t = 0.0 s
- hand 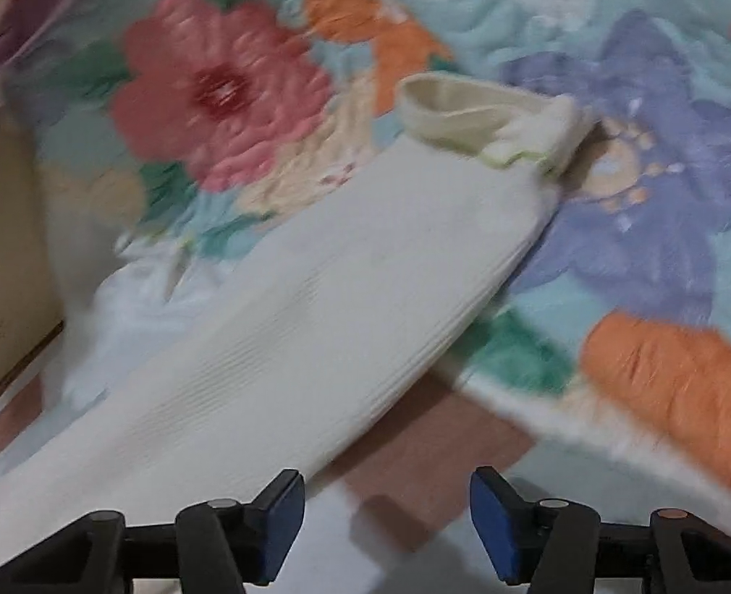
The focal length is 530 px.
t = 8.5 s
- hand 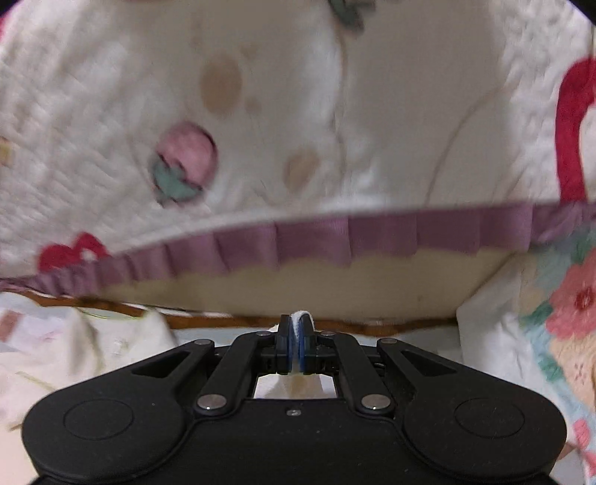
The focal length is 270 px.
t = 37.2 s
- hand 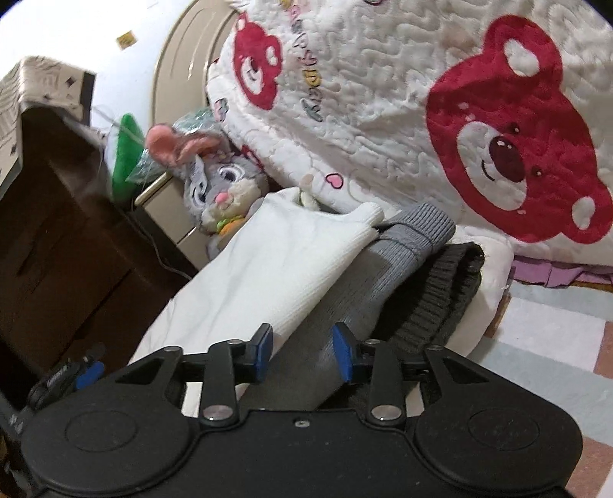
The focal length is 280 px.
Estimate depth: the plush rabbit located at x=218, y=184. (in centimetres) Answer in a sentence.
The range from the camera to the plush rabbit located at x=218, y=184 is 63.1 centimeters.
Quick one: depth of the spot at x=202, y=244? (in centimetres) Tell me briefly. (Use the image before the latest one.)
The spot at x=202, y=244 is at a depth of 25.7 centimeters.
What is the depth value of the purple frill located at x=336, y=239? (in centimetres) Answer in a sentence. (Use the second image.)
The camera is separated from the purple frill located at x=336, y=239 by 23.9 centimeters.
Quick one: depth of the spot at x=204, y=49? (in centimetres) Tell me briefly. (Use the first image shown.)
The depth at the spot at x=204, y=49 is 34.7 centimeters.
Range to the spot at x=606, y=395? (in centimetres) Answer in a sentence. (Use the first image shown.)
The distance from the camera to the spot at x=606, y=395 comes out to 14.8 centimeters.
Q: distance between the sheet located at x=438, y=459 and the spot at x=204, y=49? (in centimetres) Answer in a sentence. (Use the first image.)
Going straight from the sheet located at x=438, y=459 to the spot at x=204, y=49 covers 32.2 centimeters.
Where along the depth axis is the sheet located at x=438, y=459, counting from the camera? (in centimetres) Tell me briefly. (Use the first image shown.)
The depth of the sheet located at x=438, y=459 is 17.0 centimeters.
